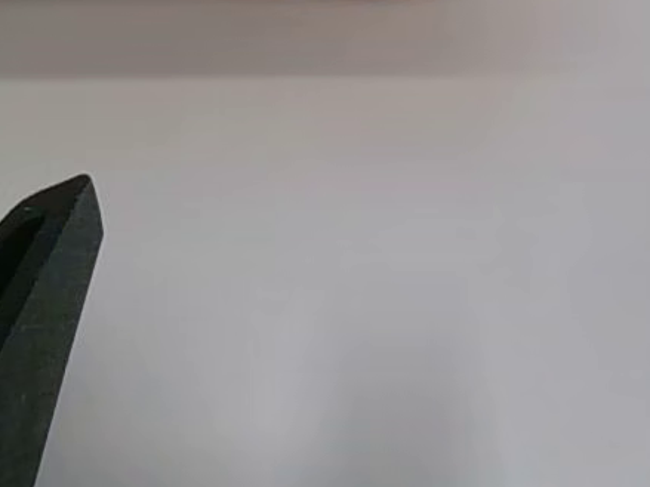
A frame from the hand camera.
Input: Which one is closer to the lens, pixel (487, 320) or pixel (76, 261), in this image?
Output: I'd say pixel (76, 261).
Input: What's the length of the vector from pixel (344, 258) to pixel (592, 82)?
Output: Around 12.2 centimeters.
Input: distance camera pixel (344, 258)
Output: Estimated at 29.9 centimeters.
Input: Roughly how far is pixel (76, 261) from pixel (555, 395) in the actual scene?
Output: I get 18.7 centimeters.
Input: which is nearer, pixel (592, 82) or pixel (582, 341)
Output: That would be pixel (582, 341).
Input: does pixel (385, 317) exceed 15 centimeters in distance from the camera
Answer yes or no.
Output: Yes
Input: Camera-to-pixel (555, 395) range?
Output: 27.4 centimeters.
